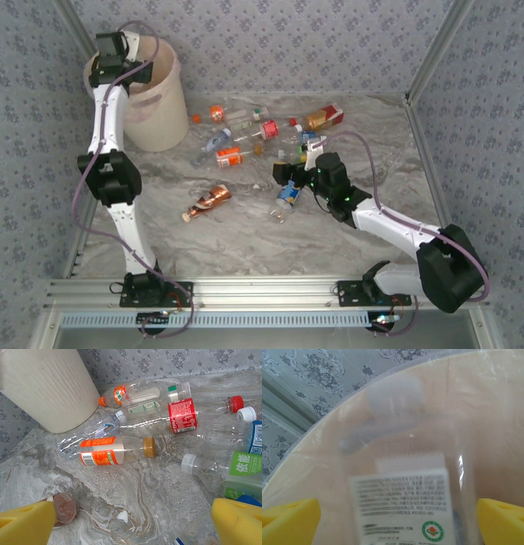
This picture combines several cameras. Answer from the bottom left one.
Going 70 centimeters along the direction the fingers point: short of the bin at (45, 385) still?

No

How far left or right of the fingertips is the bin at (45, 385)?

20.7 centimeters to the left

